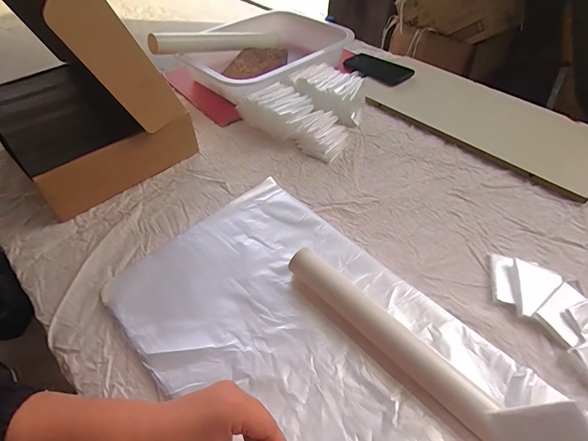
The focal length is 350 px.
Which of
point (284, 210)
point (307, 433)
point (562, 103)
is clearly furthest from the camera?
point (562, 103)

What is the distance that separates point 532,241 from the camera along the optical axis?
52.8 centimetres

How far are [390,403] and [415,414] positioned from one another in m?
0.027

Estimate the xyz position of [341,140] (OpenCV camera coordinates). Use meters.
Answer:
(0.090, -0.151, 0.666)

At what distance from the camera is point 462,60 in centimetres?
142.7

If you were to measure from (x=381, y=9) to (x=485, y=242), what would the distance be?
1.640 meters

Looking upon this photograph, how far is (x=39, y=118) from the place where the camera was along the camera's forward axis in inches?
23.34

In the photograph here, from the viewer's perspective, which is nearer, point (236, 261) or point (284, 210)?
point (236, 261)

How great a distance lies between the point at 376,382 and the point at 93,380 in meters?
0.320

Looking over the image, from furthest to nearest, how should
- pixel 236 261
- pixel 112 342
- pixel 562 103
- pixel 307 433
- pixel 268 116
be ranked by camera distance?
pixel 562 103, pixel 268 116, pixel 236 261, pixel 112 342, pixel 307 433

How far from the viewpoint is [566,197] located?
58.7 cm

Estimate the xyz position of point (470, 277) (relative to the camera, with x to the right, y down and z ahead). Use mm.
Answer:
(244, 79, 485)

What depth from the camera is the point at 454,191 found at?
598 millimetres

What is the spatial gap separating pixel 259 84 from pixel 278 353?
512 mm

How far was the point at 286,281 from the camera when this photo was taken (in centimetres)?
47.4

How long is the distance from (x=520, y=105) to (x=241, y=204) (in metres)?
0.659

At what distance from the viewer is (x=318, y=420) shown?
365mm

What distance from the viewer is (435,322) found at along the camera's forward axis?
1.422 feet

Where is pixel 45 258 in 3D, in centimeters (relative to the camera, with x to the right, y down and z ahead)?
(-35.8, 5.5, 50.6)

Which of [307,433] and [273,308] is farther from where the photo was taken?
[273,308]

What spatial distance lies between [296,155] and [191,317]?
0.348m

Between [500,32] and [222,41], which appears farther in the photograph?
[500,32]

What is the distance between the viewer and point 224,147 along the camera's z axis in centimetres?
67.0
